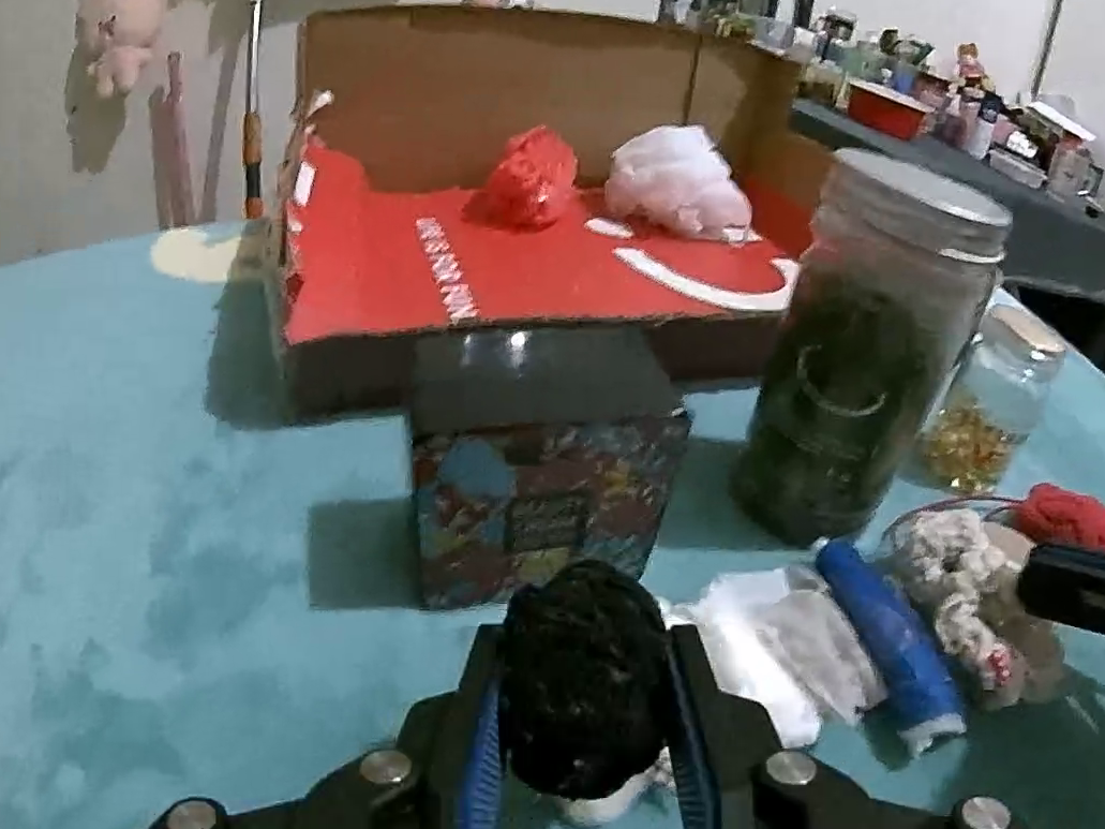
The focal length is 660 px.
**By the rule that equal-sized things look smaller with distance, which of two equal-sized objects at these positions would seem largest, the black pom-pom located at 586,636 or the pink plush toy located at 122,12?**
the black pom-pom

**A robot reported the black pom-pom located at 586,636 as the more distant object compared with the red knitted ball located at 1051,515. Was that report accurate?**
no

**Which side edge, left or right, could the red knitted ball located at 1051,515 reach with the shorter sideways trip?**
right

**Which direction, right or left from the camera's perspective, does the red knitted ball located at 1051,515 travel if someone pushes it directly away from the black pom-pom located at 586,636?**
right

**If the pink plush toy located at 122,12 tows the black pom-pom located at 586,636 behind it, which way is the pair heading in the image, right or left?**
left

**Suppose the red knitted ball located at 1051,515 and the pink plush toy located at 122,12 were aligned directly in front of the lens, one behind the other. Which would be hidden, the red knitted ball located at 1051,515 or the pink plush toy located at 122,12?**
the pink plush toy

